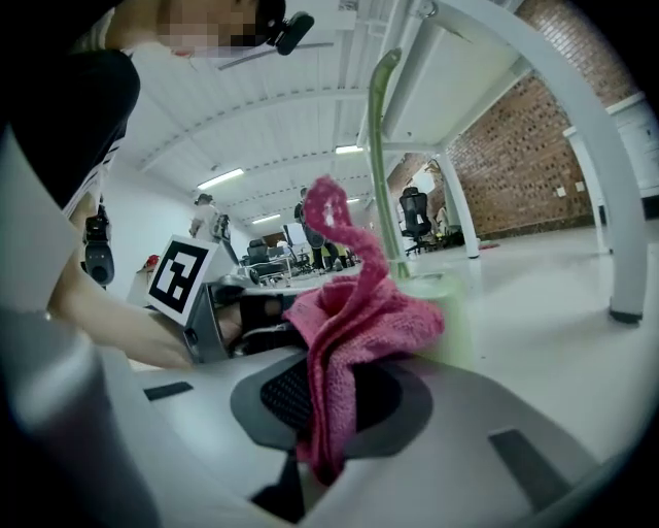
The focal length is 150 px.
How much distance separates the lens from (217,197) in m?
3.884

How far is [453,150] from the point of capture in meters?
1.854

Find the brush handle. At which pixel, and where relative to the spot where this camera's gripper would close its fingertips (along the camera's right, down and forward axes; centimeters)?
[378,154], offset (5.5, -17.2, 3.6)

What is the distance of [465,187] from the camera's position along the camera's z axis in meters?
1.911

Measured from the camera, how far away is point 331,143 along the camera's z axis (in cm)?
309.8

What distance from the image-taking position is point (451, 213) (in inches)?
74.20

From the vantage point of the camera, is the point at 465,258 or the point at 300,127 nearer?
the point at 465,258

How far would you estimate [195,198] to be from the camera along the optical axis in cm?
331.3

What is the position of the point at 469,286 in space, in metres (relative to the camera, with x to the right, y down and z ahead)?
(0.388, 0.061, 0.360)

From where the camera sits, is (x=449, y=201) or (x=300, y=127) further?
(x=300, y=127)

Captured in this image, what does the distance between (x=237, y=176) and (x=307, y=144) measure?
1.989m

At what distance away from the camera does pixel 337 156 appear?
135.85 inches

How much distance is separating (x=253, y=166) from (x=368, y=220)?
4319mm

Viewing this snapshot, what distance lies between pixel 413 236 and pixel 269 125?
3.316 meters

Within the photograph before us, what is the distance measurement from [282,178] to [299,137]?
158.7 centimetres

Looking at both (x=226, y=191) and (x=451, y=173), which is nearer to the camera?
(x=451, y=173)

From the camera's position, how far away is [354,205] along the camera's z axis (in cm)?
584.9

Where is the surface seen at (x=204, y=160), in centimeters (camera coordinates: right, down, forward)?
(-276.0, -223.5, 236.7)

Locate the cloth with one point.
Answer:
(351,309)
